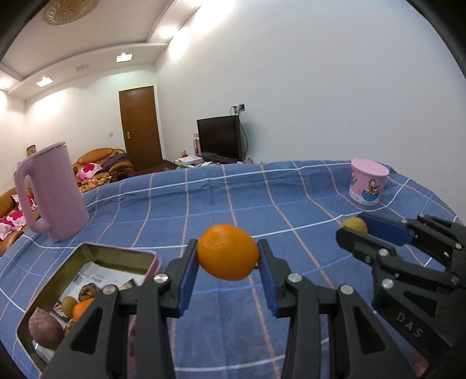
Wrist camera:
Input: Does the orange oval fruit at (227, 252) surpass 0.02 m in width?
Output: Yes
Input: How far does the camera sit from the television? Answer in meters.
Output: 1.753
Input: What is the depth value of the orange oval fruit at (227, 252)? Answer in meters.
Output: 0.095
